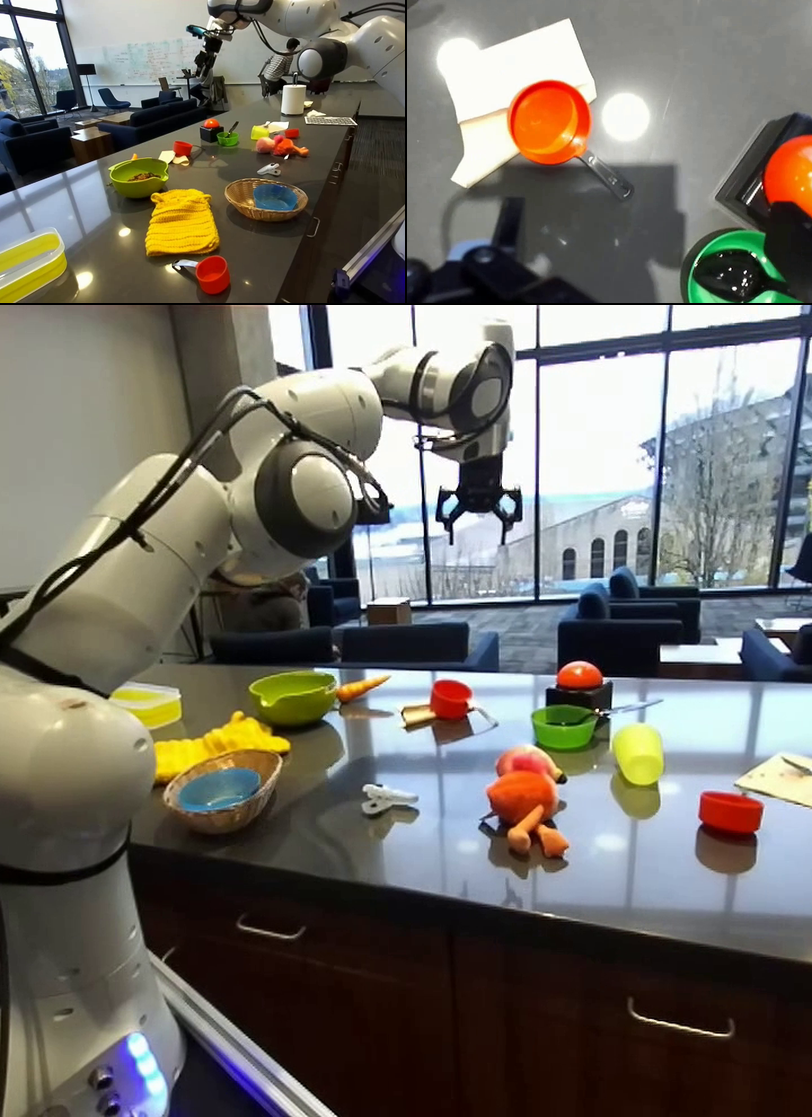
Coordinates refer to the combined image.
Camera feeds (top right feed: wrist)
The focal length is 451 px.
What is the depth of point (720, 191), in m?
0.529
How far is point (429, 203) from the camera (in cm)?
53.8
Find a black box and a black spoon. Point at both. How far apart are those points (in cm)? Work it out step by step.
Black box: pixel (746, 187), depth ≈ 47.1 cm
Black spoon: pixel (727, 276), depth ≈ 49.3 cm
Gap across the image ≈ 9.8 cm
Depth gap = 49.3 - 47.1 = 2.2 cm
Straight-line distance = sqrt(gap across the image^2 + depth gap^2) = sqrt(9.8^2 + 2.2^2) = 10.0 cm
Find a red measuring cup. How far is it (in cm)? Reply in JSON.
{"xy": [549, 123], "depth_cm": 51.6}
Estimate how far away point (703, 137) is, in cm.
53.8
